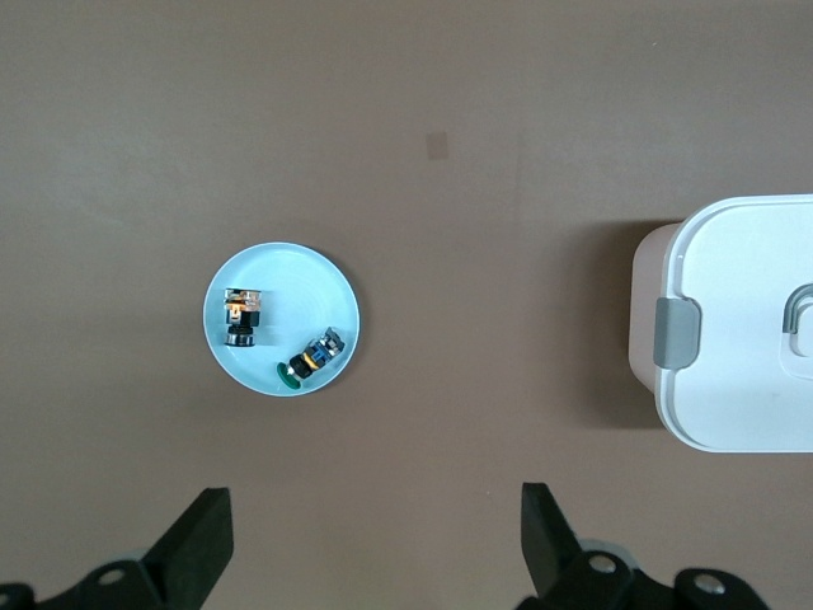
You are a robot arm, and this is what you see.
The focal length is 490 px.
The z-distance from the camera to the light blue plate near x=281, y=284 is 59.3 centimetres.
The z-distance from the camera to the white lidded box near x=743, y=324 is 43.6 centimetres.
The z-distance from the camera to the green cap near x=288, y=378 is 58.5 centimetres.
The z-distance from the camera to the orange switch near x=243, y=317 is 56.5 centimetres.
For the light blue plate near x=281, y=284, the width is 18.7 centimetres.
